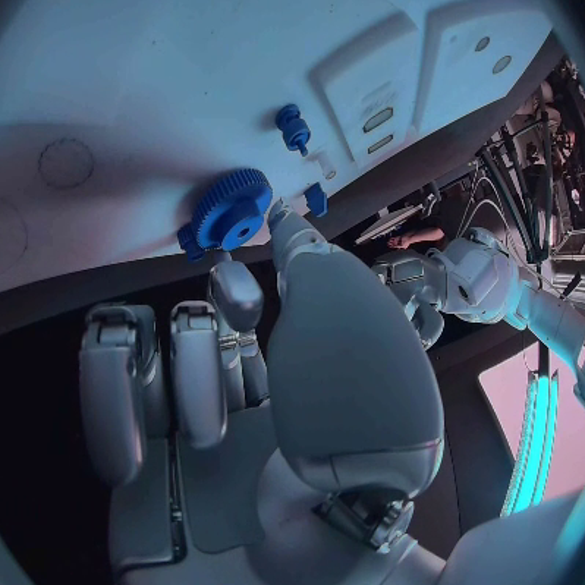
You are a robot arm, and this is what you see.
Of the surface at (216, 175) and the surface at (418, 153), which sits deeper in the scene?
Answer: the surface at (418, 153)
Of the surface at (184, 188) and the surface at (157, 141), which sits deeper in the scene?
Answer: the surface at (184, 188)
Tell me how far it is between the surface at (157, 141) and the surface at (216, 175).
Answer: approximately 4.5cm
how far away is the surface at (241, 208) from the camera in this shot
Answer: approximately 11.7cm
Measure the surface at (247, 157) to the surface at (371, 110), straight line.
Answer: approximately 8.0cm
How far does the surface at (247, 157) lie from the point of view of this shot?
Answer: approximately 10.4cm
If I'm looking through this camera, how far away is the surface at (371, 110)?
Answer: approximately 9.6cm
